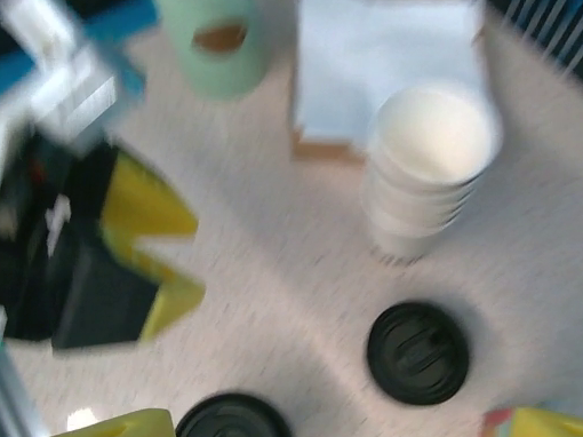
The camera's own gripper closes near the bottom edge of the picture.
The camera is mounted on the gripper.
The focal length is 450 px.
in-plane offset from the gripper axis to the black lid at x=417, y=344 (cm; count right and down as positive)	[7, 17]
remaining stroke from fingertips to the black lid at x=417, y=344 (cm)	25
